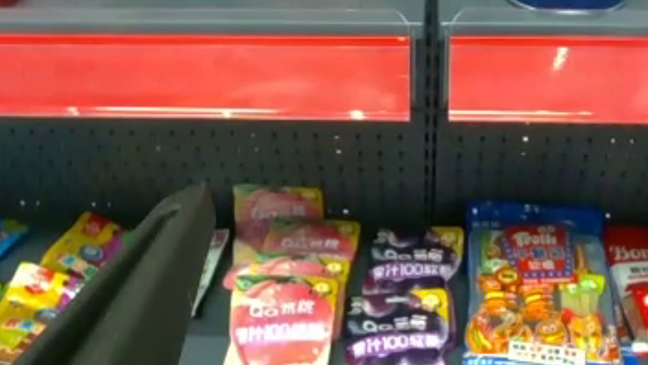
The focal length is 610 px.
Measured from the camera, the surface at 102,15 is 31.7 cm away.
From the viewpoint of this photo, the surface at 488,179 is 70.2 cm away.
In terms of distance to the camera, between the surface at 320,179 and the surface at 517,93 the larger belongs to the surface at 320,179.
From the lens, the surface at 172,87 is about 30.8 cm away.
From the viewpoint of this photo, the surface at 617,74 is 26.5 cm away.
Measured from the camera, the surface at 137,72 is 31.1 cm away.
